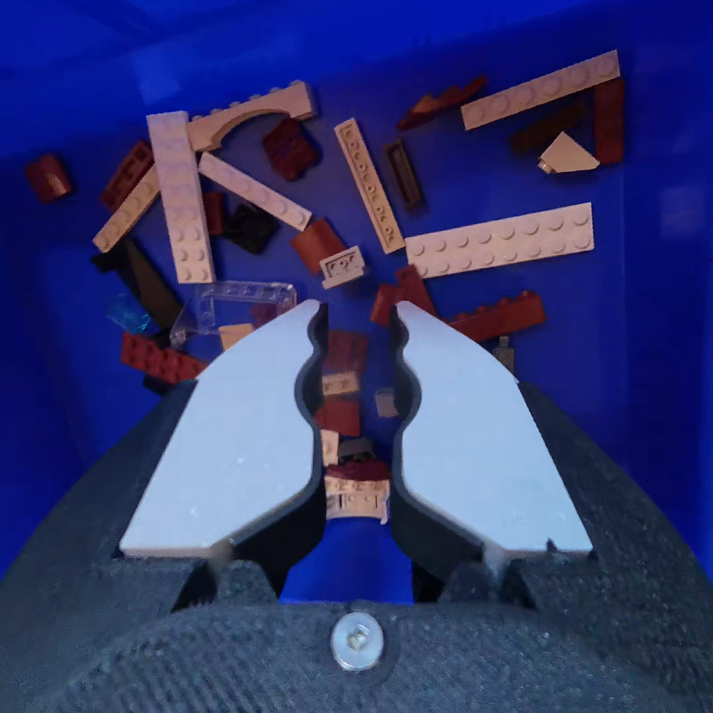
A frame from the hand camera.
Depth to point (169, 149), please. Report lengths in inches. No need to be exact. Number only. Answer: 7
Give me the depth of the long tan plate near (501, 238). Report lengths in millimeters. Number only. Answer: 157
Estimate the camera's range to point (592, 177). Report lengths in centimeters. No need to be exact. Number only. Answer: 15
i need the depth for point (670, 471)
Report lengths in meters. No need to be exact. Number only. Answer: 0.15
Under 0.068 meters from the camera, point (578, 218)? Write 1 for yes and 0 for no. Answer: 0
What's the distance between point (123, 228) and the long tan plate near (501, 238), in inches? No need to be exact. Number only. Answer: 6
